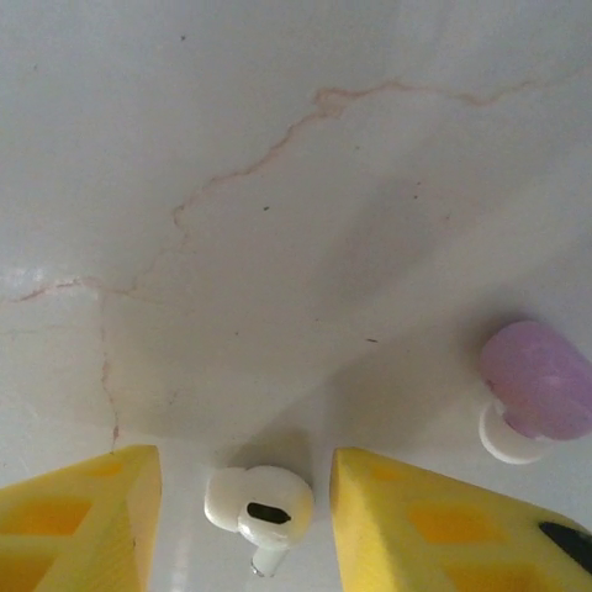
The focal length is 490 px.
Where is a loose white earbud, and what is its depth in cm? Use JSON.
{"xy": [258, 498], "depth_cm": 10.0}
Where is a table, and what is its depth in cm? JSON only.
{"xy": [218, 148], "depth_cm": 7.3}
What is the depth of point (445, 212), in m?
0.07
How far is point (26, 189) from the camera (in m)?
0.08
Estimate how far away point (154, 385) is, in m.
0.10
